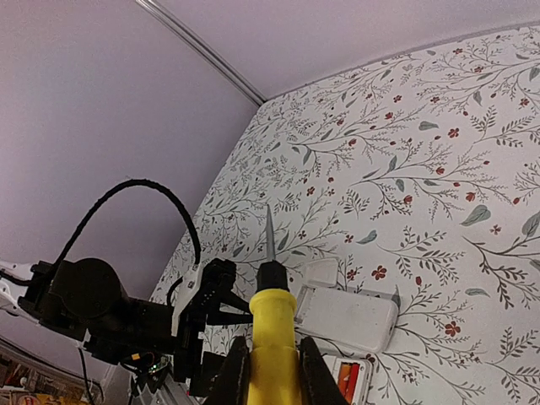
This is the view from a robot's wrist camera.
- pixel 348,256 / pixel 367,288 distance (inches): 2.1
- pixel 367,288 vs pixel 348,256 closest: pixel 367,288
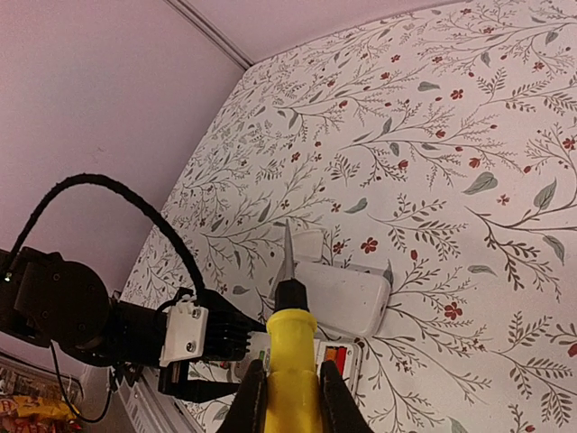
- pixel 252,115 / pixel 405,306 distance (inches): 19.4
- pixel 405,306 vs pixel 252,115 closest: pixel 405,306
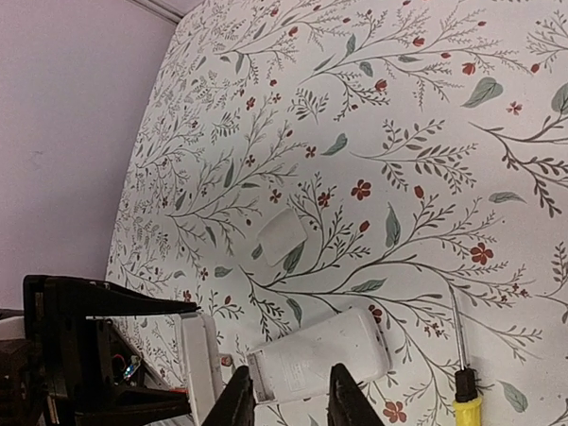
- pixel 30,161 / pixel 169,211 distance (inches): 14.9
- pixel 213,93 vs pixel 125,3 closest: pixel 213,93
